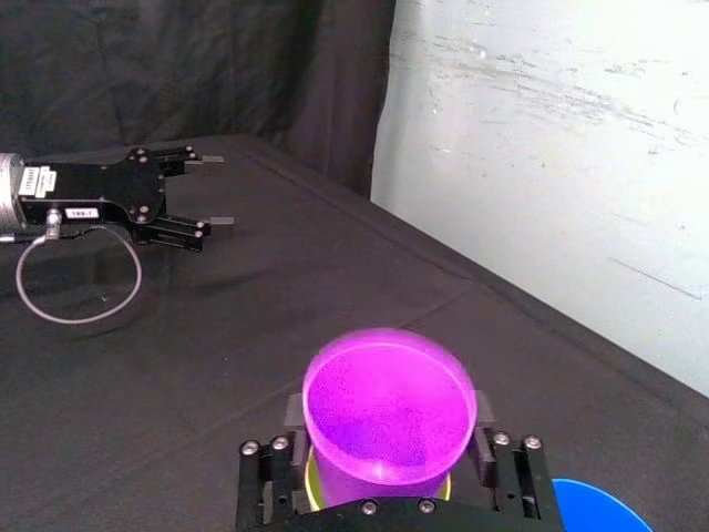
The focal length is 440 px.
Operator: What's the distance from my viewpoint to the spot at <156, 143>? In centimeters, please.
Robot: ~75.0 centimetres
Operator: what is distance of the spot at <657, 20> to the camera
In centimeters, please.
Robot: ~52.1 centimetres
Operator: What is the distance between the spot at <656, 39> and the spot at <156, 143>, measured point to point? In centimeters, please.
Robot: ~74.9 centimetres
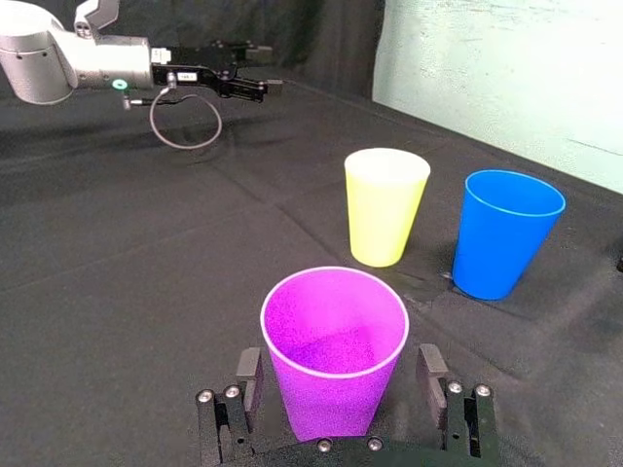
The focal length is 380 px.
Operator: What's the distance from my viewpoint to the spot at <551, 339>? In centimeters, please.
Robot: ~26.0 centimetres
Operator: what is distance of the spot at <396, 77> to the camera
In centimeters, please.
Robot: ~100.0 centimetres
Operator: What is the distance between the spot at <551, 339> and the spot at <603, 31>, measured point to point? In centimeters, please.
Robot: ~60.7 centimetres
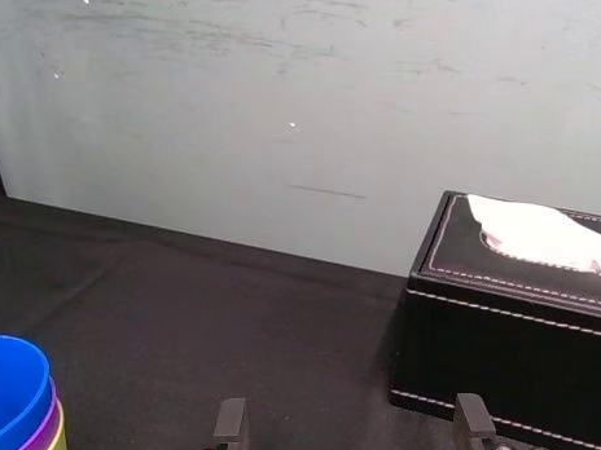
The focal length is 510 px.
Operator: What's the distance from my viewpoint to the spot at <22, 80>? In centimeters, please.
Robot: ~85.3 centimetres
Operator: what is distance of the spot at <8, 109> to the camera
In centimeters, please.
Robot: ~89.0 centimetres
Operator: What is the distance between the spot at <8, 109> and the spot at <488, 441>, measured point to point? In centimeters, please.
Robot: ~95.8 centimetres
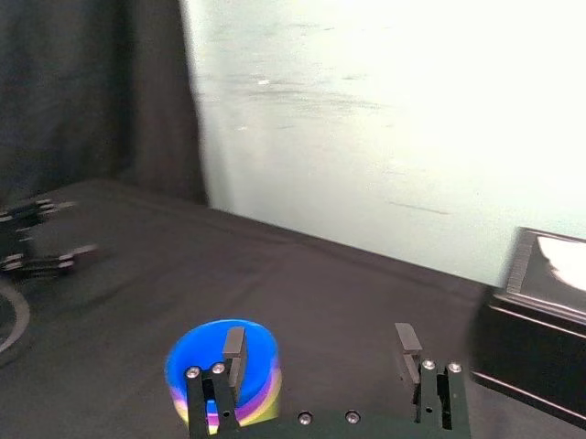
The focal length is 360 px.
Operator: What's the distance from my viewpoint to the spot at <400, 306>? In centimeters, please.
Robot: ~40.4 centimetres
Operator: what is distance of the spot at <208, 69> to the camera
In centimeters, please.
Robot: ~88.5 centimetres
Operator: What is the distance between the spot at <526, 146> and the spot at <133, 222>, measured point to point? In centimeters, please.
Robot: ~66.4 centimetres
